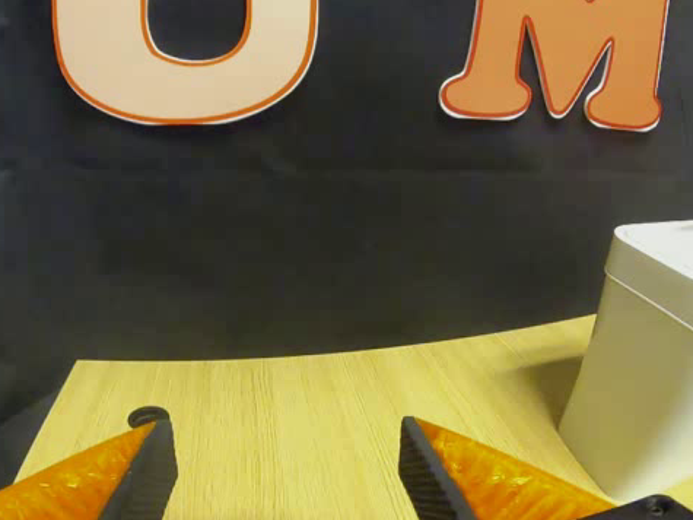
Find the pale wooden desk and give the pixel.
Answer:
(285,510)

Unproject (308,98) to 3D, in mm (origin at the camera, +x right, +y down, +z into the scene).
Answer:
(-37, -196, 474)

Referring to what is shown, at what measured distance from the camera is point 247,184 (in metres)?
0.515

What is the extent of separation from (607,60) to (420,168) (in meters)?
0.316

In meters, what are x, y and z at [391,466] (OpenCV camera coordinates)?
(0.063, 0.286, 0.521)

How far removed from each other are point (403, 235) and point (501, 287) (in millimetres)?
209

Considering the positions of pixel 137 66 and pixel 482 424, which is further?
pixel 482 424

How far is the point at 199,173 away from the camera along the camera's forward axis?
495 millimetres

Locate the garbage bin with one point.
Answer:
(687,349)

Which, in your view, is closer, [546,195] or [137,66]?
[137,66]

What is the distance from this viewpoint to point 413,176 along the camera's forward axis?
557mm

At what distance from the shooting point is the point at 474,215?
0.611 m

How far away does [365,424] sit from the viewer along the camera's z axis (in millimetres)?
596

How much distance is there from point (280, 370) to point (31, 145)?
504mm

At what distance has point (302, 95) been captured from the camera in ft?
1.544

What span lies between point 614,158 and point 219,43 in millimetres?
557

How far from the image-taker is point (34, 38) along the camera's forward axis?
366 mm

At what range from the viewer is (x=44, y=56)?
14.95 inches
